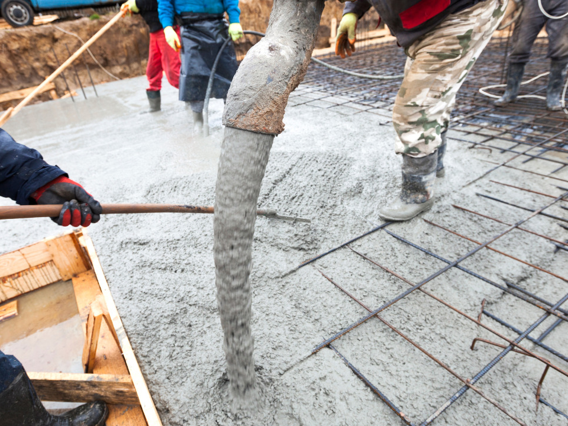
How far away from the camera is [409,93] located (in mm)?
2113

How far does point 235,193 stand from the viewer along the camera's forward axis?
1.06 meters

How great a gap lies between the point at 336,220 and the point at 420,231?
0.55 meters

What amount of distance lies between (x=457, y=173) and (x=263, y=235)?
5.64 ft

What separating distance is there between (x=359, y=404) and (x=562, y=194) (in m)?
2.25

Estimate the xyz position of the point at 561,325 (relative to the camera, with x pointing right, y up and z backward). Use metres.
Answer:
(1.31, -0.53, -1.65)

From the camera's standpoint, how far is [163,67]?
4704mm

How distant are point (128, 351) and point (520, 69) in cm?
480

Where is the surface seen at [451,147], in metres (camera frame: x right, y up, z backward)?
(1.58, 0.61, -3.32)

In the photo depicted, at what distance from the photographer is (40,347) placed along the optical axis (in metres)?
2.06

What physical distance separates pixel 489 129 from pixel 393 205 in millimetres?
2007

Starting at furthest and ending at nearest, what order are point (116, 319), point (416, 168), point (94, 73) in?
point (94, 73)
point (416, 168)
point (116, 319)

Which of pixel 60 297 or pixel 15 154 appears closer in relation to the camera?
pixel 15 154

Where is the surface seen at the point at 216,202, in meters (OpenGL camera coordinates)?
(-0.20, 0.03, -1.06)

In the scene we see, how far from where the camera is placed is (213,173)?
9.74ft

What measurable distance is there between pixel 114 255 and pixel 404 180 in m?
1.93

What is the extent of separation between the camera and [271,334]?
166 cm

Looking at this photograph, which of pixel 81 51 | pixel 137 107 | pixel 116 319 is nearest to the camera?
pixel 116 319

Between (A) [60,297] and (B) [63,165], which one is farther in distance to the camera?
(B) [63,165]

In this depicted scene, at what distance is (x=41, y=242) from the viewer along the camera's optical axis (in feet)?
7.45

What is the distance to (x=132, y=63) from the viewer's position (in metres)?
9.44

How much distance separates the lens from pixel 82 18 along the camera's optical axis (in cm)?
917

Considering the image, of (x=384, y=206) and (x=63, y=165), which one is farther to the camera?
(x=63, y=165)
